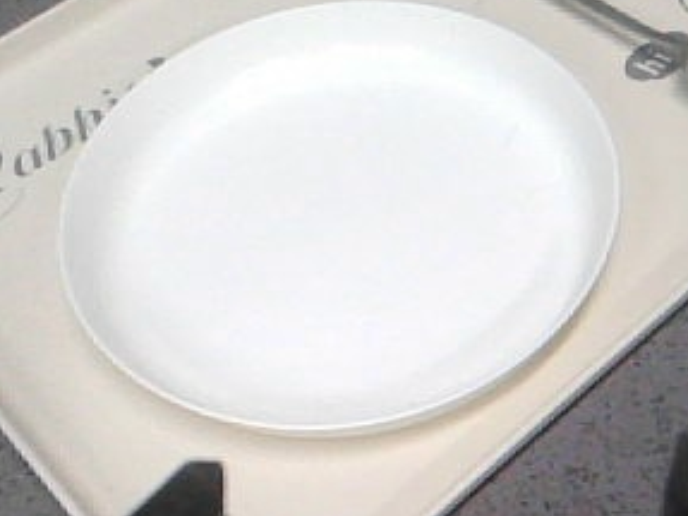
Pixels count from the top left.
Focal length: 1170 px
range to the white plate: 401 millimeters.
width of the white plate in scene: 181 millimeters.
